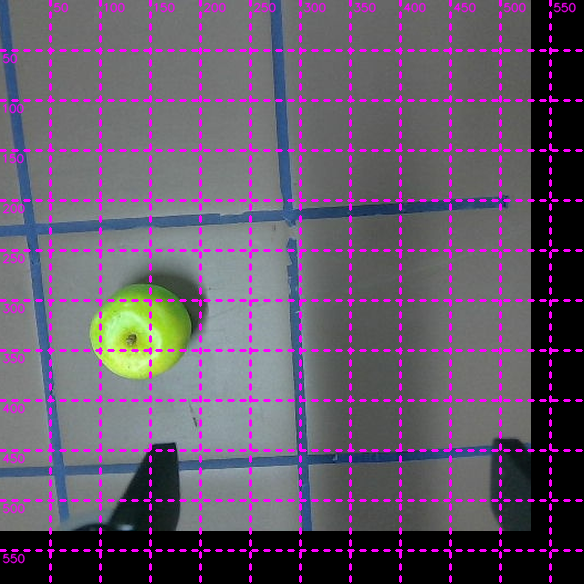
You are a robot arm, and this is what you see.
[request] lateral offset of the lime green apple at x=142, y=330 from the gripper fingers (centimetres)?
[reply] Left by 13.7 cm.
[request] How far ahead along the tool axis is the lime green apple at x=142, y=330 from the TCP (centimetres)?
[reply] About 25.9 cm.
